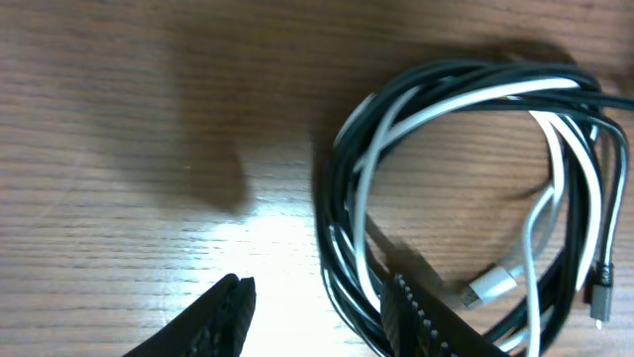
Along the approach direction, how far is the wood grain past the fingertips? [cm]
=> 3.2 centimetres
Find the gripper displacement, left-right and up-down in the camera view, that aligns it with the wood grain. [cm]
=> Left by 4.4 centimetres, up by 5.0 centimetres
